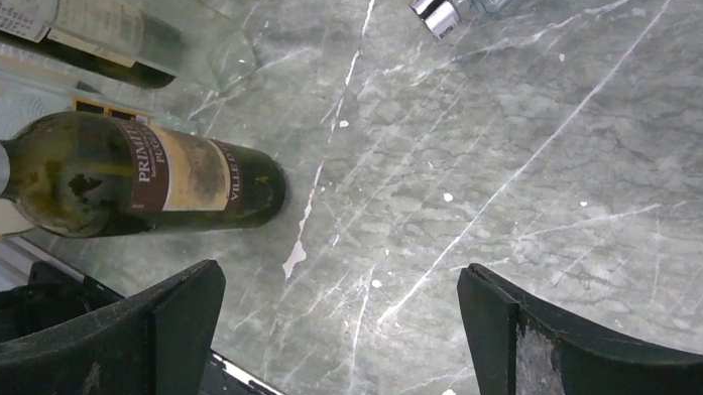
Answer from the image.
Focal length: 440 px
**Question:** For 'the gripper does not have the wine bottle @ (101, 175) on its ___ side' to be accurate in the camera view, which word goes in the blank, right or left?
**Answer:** Right

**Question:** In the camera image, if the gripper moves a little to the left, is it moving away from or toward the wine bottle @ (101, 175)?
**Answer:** Toward

